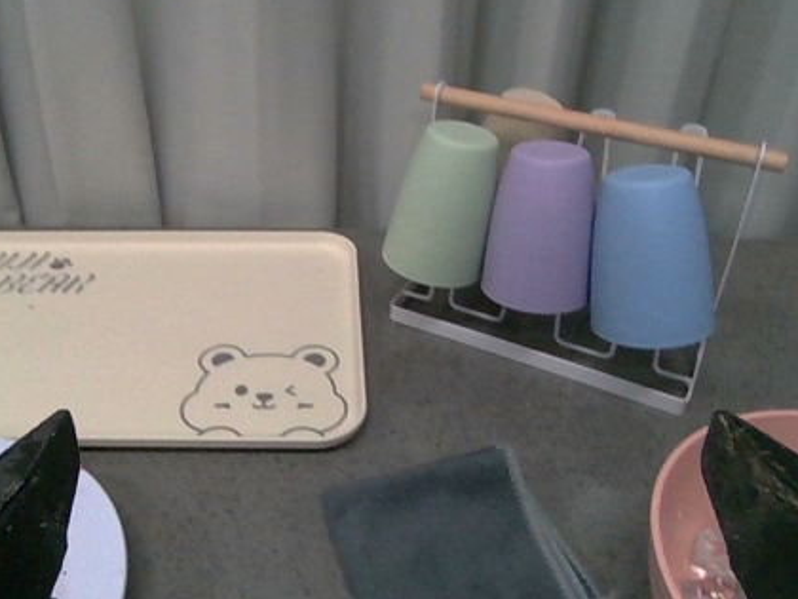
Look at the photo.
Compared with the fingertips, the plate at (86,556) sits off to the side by 13 centimetres left.
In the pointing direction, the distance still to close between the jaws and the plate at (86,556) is 19 centimetres.
